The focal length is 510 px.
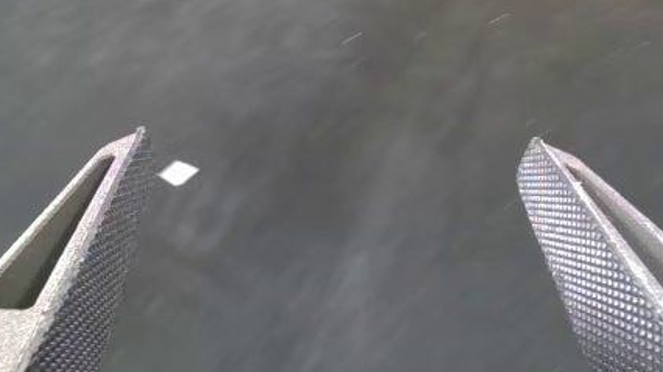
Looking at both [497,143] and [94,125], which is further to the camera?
[94,125]

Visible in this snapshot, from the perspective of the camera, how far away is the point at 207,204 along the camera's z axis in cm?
35.8

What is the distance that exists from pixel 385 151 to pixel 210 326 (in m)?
0.17

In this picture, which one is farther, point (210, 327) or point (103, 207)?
point (210, 327)

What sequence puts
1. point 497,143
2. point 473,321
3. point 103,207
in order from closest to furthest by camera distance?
point 103,207, point 473,321, point 497,143

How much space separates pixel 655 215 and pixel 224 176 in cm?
27.9

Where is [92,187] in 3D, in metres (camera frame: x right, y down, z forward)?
(-0.052, 0.000, 0.107)

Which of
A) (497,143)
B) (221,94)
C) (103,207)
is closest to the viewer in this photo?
(103,207)

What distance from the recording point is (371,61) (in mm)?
372

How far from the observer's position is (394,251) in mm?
334

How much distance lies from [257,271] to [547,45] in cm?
25.3

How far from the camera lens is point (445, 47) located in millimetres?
367

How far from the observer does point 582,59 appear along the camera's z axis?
35.1cm

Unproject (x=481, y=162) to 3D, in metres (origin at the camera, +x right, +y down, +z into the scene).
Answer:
(0.099, -0.016, 0.342)

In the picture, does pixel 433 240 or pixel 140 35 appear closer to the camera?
pixel 433 240

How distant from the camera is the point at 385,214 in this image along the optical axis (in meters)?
0.34

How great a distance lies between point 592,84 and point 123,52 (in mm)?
350

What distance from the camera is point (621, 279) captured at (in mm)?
97

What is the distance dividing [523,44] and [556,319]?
0.19 meters

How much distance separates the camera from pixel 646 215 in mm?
321

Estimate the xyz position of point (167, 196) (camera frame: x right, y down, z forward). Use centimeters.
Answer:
(-12.0, 0.8, 36.3)

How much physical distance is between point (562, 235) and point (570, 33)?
0.29 metres

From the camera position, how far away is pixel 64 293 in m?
0.08
